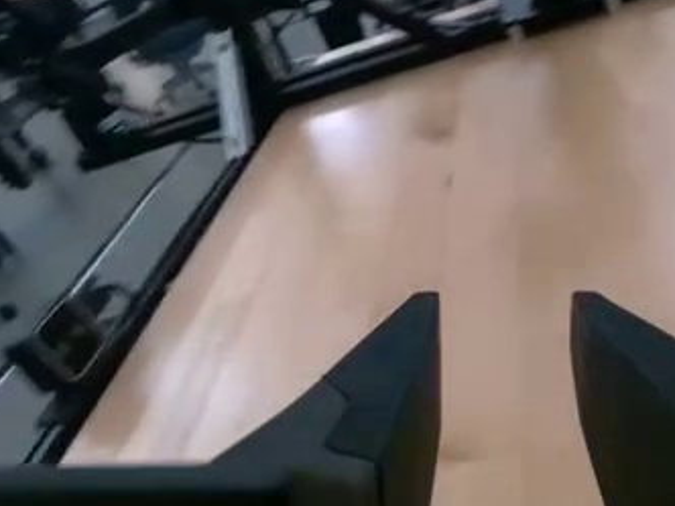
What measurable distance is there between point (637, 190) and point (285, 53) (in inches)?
20.55

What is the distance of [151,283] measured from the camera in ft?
1.82

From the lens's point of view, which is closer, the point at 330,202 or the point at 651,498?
the point at 651,498

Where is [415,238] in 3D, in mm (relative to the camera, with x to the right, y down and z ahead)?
(55, -10, 454)

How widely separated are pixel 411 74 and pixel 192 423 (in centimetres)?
49.5

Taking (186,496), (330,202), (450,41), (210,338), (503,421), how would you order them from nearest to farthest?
(186,496) → (503,421) → (210,338) → (330,202) → (450,41)

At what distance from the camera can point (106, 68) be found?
872 mm

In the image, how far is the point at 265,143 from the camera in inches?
29.54

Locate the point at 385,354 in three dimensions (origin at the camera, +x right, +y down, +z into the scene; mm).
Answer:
(6, 12, 82)

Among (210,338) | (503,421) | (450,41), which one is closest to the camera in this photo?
(503,421)

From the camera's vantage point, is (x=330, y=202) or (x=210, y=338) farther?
(x=330, y=202)

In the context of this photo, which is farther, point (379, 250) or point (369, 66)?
point (369, 66)

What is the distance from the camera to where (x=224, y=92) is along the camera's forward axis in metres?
0.76

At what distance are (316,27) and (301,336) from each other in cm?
49.5

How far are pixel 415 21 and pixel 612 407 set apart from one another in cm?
71.4

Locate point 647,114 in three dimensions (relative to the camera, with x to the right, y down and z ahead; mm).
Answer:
(229, -102, 455)

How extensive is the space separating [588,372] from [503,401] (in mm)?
222

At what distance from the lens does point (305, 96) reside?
79.9 cm

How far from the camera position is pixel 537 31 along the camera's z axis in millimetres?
695

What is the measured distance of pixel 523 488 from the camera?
26.3cm

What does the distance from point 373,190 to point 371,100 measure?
22.1cm

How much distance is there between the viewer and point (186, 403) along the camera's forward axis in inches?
16.05

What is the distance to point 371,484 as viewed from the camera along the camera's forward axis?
0.05m
